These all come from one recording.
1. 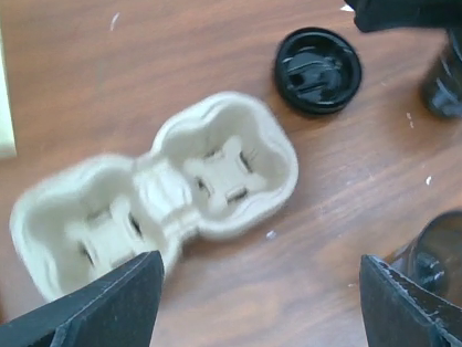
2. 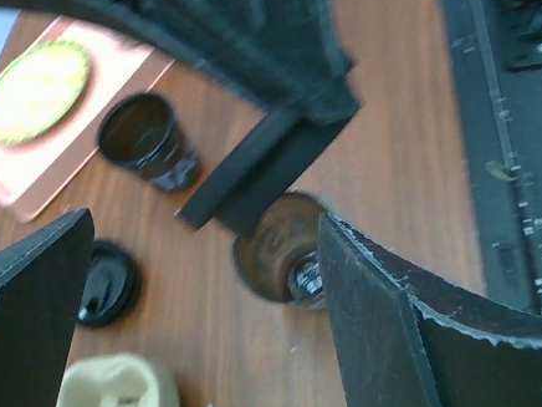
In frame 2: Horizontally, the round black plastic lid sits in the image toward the left.
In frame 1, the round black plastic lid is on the right.
